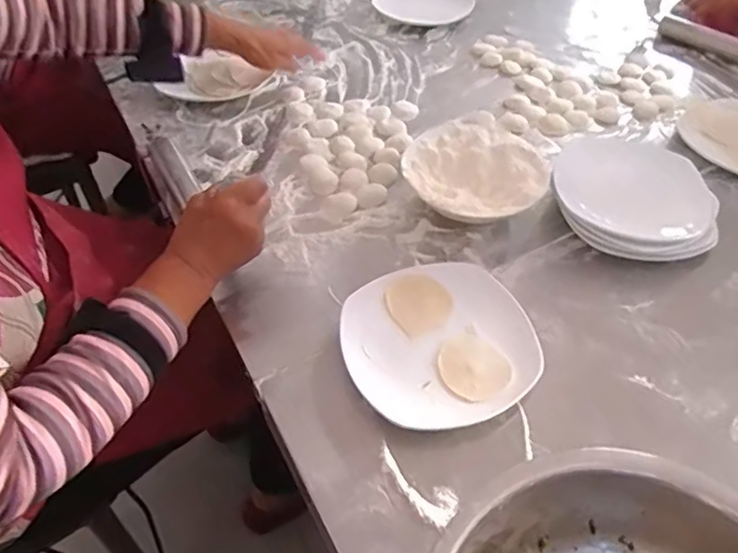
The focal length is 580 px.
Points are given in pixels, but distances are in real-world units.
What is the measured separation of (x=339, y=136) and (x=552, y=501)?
55.2cm

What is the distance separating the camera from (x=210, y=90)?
88.4 centimetres

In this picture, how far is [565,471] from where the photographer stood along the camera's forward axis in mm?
424

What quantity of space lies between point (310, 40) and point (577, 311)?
0.675 m

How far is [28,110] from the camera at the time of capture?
3.132 feet

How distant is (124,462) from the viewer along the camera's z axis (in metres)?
0.654

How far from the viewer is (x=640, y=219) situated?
641 millimetres

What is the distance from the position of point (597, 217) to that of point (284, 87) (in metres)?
0.523

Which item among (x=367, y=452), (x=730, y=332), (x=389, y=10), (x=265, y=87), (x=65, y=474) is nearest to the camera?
(x=65, y=474)

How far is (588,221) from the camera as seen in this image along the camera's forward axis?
65.0 centimetres

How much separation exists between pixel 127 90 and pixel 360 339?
0.617 m

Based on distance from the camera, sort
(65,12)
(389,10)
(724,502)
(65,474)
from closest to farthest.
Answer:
(724,502) < (65,474) < (65,12) < (389,10)

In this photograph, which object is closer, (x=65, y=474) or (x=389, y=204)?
(x=65, y=474)

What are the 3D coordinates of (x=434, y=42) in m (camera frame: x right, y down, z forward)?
(0.117, -0.419, 1.009)

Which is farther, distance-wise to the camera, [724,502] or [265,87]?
[265,87]

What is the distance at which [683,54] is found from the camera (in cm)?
100.3

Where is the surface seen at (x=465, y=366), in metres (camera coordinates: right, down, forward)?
(0.092, 0.084, 0.555)

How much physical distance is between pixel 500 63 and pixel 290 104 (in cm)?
36.2

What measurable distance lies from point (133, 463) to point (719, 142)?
85.8 cm

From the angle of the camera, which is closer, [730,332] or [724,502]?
[724,502]

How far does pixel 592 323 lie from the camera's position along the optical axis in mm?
601

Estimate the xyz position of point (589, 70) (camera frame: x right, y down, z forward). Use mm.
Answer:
(375, -351, 947)

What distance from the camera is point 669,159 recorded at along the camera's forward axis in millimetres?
728
